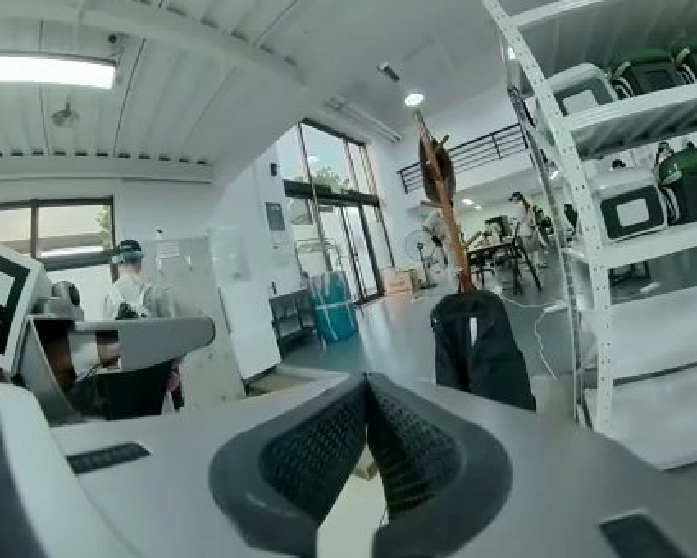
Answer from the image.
Input: Please tell me the depth of the spot at pixel 322,294 as seen from the camera. Use metres. Just the number.
Output: 3.24
Input: How far is the spot at pixel 302,233 located from the spot at pixel 396,186 in metres? Just the number.
Output: 3.88
Input: What distance is there between the spot at pixel 292,253 and the spot at pixel 386,281 in metres? Just the number.
Output: 2.92
Input: distance from camera to the spot at pixel 292,253 in metres? Just the number.
Output: 3.93
